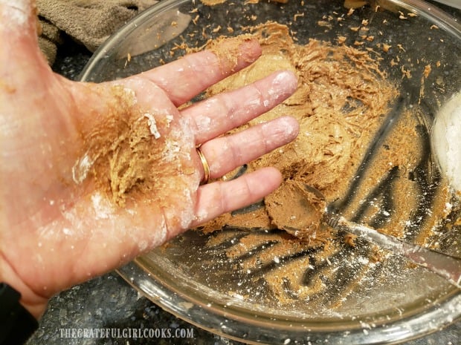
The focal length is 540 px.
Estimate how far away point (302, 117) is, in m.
0.344
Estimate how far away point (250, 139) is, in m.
0.296
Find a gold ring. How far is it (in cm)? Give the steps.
Pixel: (204, 167)
Edges: (199, 146), (207, 182)
Span in pixels = sqrt((207 - 199)^2 + (182 - 146)^2) = 37 px
Real span: about 2.0 cm
Distance from the camera = focal length * real span / span in pixels = 540 * 2.0 / 37 = 29.2 cm
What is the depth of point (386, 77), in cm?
34.0
